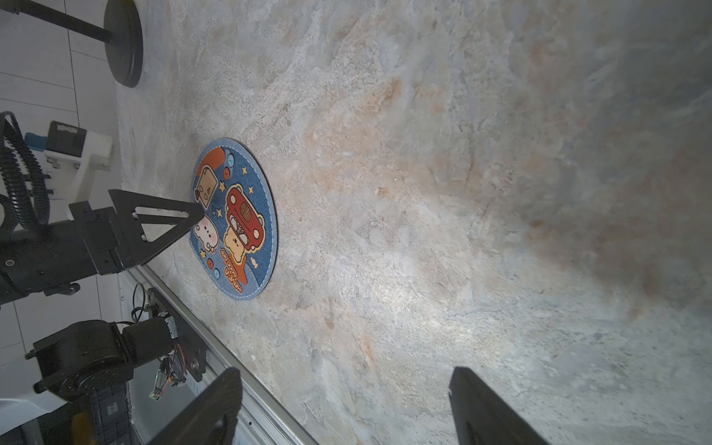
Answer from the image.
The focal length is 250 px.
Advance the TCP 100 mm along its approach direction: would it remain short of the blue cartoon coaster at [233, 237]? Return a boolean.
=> true
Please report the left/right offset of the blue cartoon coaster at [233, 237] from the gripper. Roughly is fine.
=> left: 141 mm
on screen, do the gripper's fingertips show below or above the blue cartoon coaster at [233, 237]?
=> below
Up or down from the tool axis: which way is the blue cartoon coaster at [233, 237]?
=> down
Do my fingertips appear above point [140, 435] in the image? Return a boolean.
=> true
